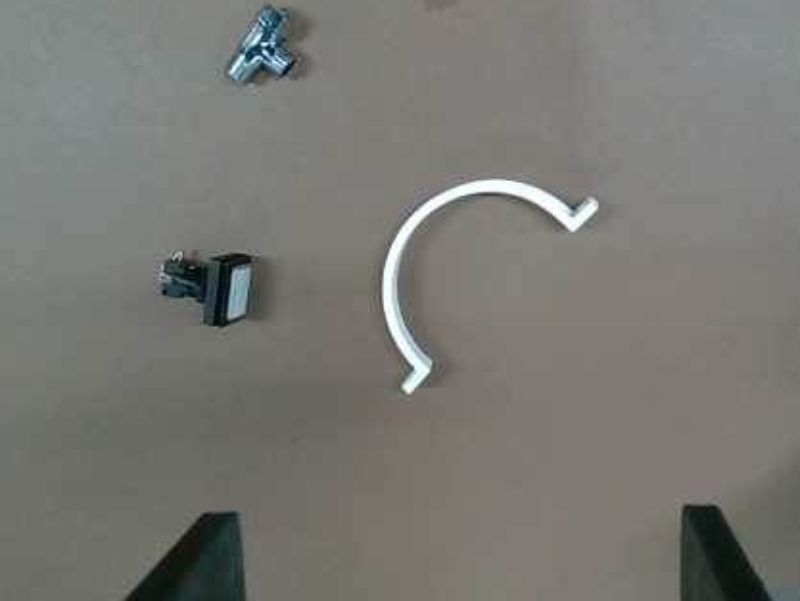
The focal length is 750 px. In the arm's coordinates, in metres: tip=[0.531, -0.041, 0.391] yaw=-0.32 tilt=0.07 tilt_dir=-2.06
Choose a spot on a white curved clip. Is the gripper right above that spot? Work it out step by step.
White curved clip: pixel (572, 219)
Going straight down, the gripper lands at: (505, 241)
Offset right in the image ≈ 0.049 m
Offset up in the image ≈ 0.018 m
Image right, in the arm's axes = (cos(yaw), sin(yaw)) = (cos(-0.32), sin(-0.32)) = (0.949, -0.315)
Image up, in the arm's axes = (-sin(yaw), cos(yaw)) = (0.315, 0.949)
Move = offset right * image right + offset up * image up = 0.049 * (0.949, -0.315) + 0.018 * (0.315, 0.949) = (0.052, 0.002) m
Target = tip + move = (0.531, -0.041) + (0.052, 0.002) = (0.583, -0.039) m
Length of the move = sqrt(0.052^2 + 0.002^2) = 0.052 m
Lined up (within 0.02 m)? 0.052 >= 0.02, so no
